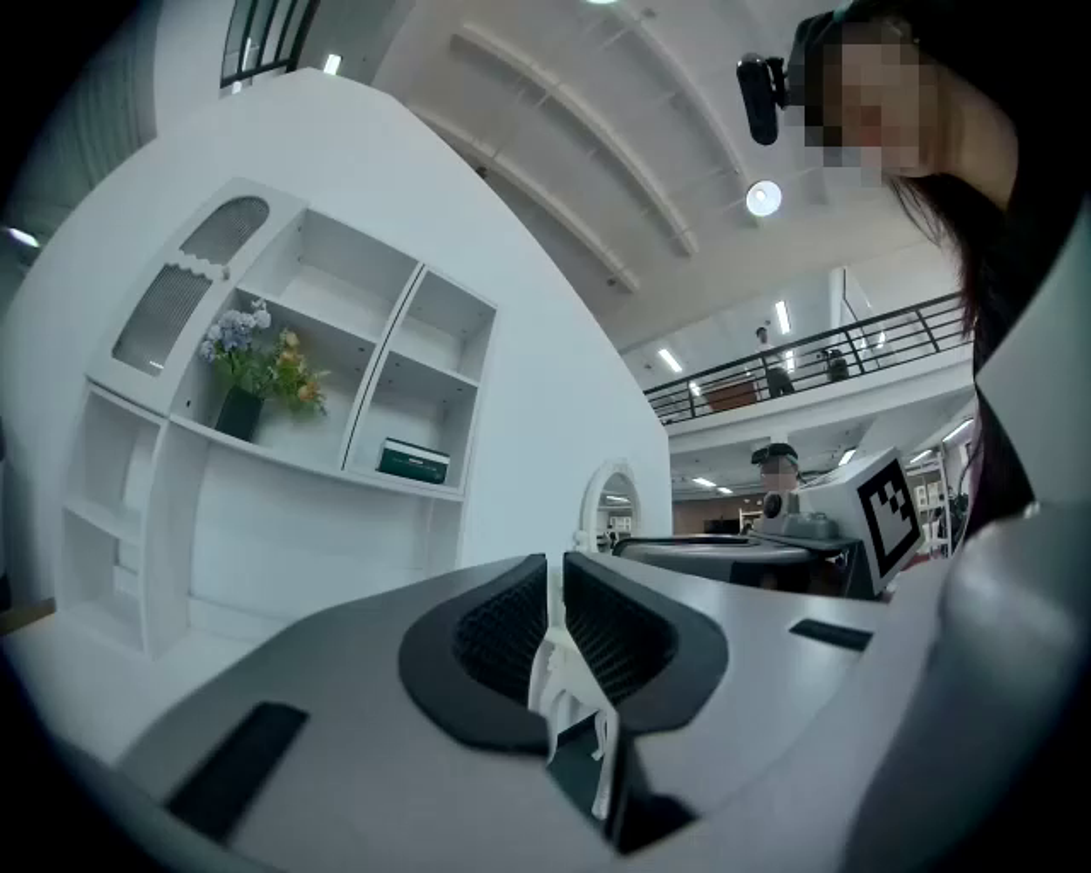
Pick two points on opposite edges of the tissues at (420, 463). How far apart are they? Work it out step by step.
Actual span: about 15.9 cm
Opposite edges: (380, 454), (447, 469)
Span in the image = sqrt((447 - 380)^2 + (469 - 454)^2) = 69 px
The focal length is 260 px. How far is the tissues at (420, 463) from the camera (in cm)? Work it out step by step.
Depth = focal length * actual span / span in the image = 260 * 15.9 / 69 = 59.9 cm
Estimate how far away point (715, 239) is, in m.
3.574
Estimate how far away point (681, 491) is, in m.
6.145
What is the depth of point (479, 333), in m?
0.874
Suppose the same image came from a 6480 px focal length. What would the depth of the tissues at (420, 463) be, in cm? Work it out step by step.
Depth = focal length * actual span / span in the image = 6480 * 15.9 / 69 = 1493.2 cm
